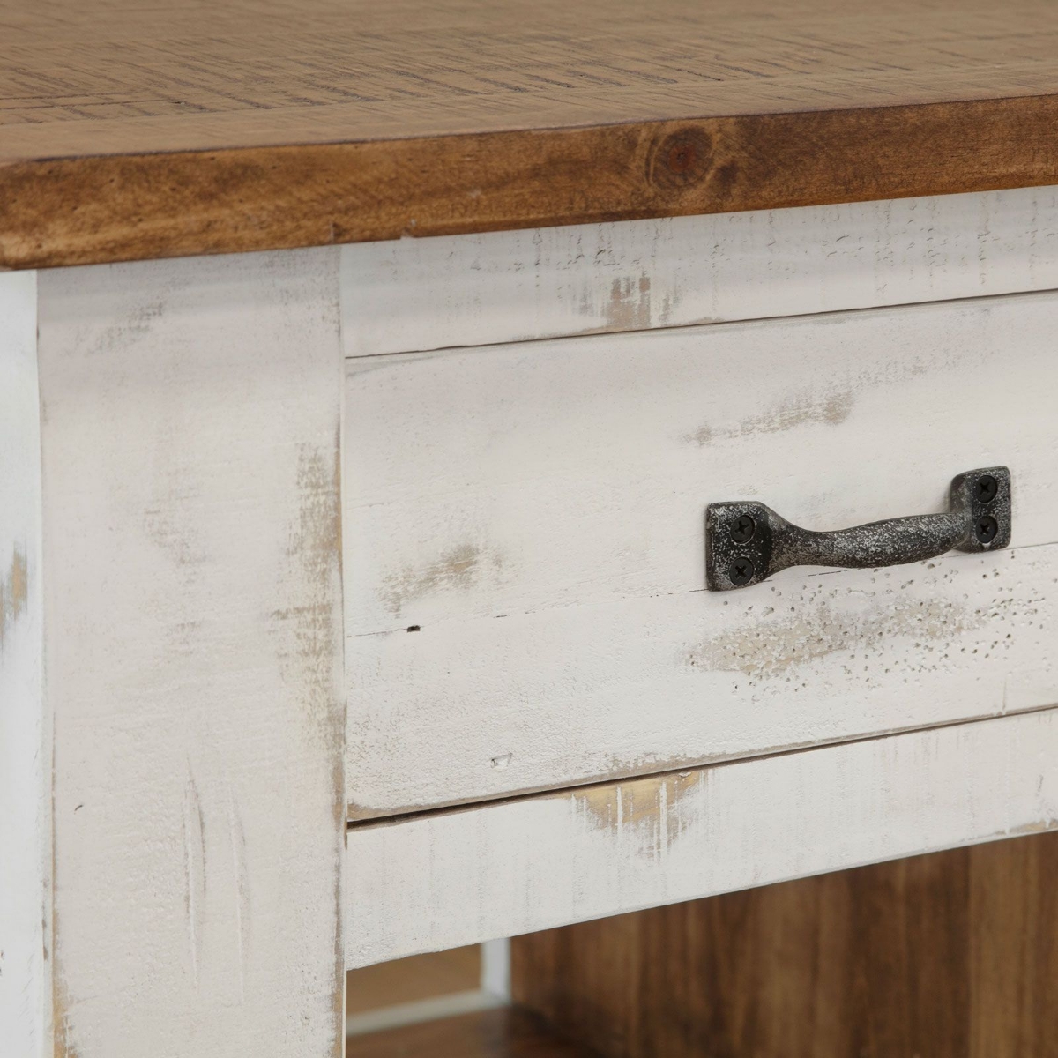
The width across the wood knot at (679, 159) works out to 2 cm.
